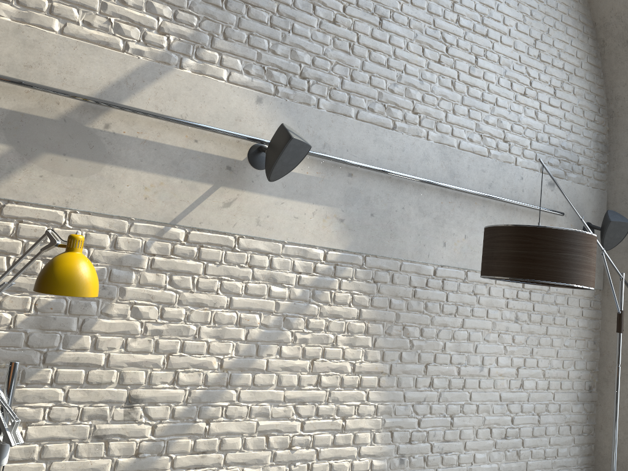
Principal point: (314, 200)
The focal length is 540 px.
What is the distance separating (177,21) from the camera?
2.75m

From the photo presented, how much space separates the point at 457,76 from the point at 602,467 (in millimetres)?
3076

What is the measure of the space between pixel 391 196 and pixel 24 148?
2.00 metres

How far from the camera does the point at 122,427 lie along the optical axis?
2.51 metres

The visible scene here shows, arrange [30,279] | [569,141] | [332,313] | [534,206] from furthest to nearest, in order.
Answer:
[569,141] → [534,206] → [332,313] → [30,279]

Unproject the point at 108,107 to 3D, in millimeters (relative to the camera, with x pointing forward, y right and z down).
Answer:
(2521, -953, -433)

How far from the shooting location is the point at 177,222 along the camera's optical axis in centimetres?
269

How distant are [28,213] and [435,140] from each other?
7.85 ft

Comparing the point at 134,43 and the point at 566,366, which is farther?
the point at 566,366

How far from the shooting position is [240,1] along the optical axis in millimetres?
2930

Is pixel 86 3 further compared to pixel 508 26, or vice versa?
pixel 508 26

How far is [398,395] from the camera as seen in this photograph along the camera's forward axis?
326 centimetres

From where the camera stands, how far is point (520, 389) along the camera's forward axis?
3776 mm

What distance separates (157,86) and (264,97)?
57cm

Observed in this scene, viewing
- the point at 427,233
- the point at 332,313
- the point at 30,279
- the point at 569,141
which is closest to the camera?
the point at 30,279

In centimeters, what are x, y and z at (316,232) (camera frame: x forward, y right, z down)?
(306, 1, 18)

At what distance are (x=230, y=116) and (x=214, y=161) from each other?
0.26 m

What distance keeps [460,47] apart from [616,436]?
2.82 metres

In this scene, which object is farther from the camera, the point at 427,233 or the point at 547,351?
the point at 547,351

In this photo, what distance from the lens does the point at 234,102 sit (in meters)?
2.87

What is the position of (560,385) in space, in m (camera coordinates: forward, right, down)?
(3.98, 1.81, 1.36)

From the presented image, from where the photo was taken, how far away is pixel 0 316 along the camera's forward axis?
2.30m

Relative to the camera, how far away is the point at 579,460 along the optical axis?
401 cm
